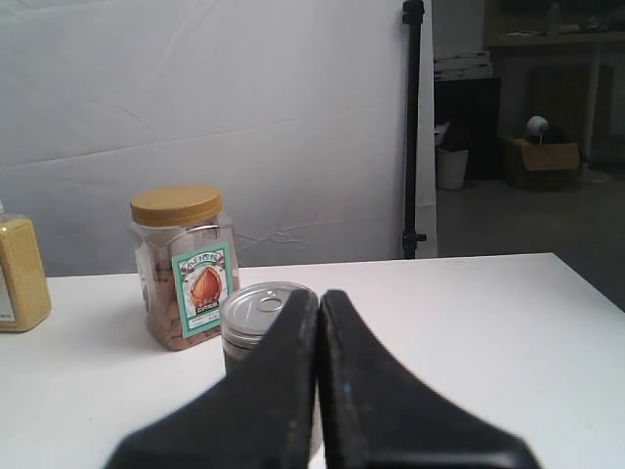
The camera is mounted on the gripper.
**Question:** Camera distance of the point at <30, 383>? Roughly is fine.
**Answer:** about 497 mm

**Question:** Camera distance of the point at <53, 168>? Roughly is fine.
**Answer:** about 922 mm

**Question:** Camera distance of the point at <364, 168>? Roughly is fine.
**Answer:** about 949 mm

